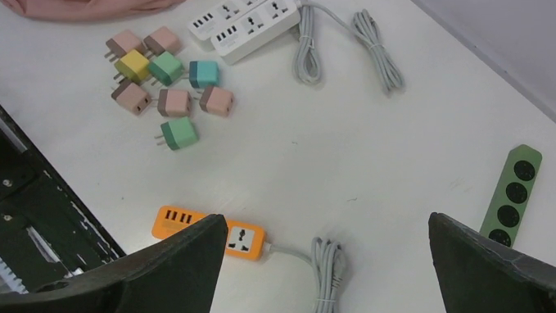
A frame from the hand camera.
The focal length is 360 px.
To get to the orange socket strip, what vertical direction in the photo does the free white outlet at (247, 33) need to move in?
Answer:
Down.
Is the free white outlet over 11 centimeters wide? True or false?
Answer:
False.
